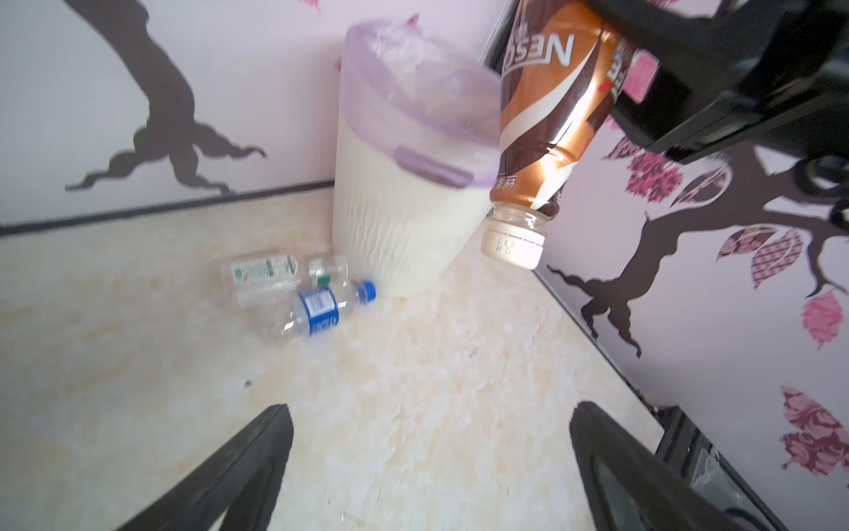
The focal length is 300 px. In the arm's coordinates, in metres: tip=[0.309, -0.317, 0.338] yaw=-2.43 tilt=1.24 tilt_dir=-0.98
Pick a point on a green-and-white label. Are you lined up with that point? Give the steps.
Green-and-white label: at (272, 268)
Where the gripper would land if lowered straight down: (328, 513)
Gap right in the picture ≈ -0.130 m
Gap up in the picture ≈ 0.234 m
Picture right, in the arm's axes = (cos(yaw), sin(yaw)) = (cos(-2.43), sin(-2.43)) = (-0.757, -0.653)
Picture up, in the arm's axes = (-sin(yaw), cos(yaw)) = (0.653, -0.757)
Move = gap right × picture right + gap up × picture up = -0.130 × (-0.757, -0.653) + 0.234 × (0.653, -0.757) = (0.251, -0.092) m
New position = tip + move = (0.309, -0.317) + (0.251, -0.092) = (0.560, -0.409) m
Length of the move = √(0.251² + (-0.092)²) = 0.267 m
Lined up (within 0.02 m)? 0.267 ≥ 0.02, so no
